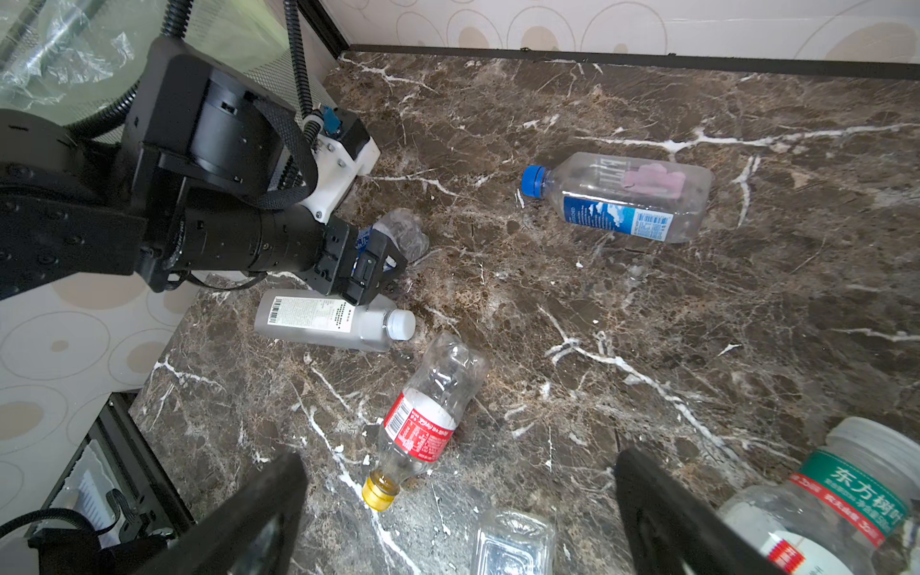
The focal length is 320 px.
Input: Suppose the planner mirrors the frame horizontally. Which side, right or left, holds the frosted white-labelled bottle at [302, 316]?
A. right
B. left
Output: A.
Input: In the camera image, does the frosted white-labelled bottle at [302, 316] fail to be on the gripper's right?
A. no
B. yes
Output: B.
